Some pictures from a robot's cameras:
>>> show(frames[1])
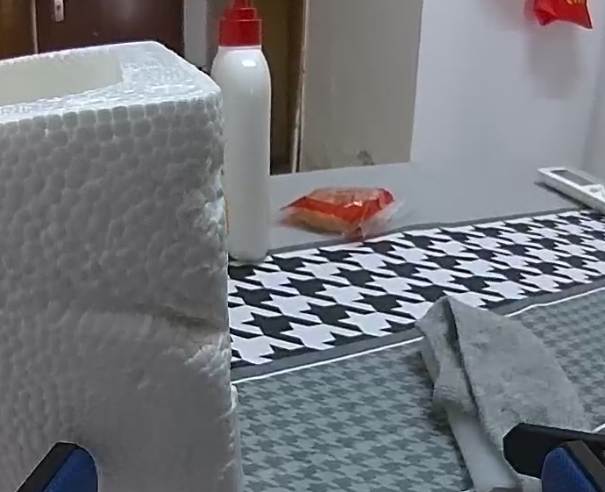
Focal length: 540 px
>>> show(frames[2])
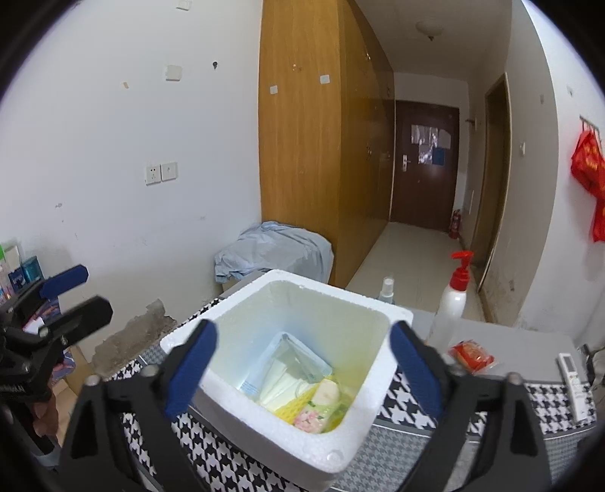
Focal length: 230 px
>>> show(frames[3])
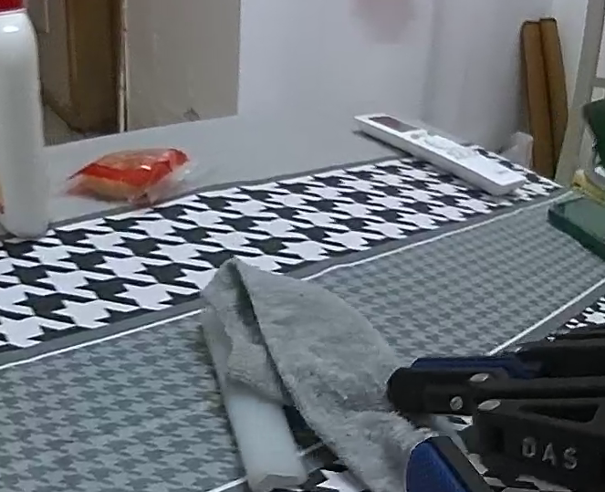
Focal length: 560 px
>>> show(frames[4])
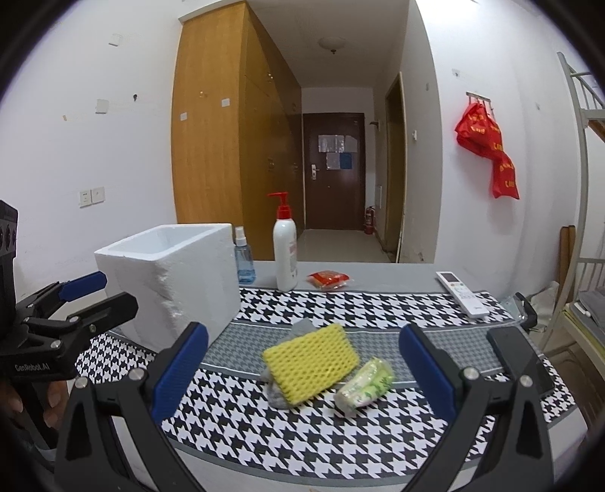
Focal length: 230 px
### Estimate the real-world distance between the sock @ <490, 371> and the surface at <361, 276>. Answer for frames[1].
14.4 cm

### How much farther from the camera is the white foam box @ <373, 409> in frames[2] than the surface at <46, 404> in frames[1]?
2.5 cm

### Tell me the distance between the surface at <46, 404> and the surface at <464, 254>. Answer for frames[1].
35.0 cm

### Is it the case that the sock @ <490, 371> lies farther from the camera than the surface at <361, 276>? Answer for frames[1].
No

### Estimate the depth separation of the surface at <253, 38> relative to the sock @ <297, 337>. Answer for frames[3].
116.6 cm

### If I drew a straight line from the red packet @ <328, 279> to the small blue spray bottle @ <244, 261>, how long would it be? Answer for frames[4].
18.9 cm

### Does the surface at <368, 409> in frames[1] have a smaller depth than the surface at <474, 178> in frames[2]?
Yes

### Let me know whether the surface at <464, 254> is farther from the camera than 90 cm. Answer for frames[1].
No

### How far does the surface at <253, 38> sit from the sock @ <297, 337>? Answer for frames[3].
130.8 cm

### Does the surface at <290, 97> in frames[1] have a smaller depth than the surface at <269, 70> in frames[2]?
No

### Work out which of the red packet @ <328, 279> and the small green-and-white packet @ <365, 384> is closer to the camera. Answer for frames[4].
The small green-and-white packet

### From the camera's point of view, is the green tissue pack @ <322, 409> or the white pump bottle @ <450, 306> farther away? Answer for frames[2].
The white pump bottle

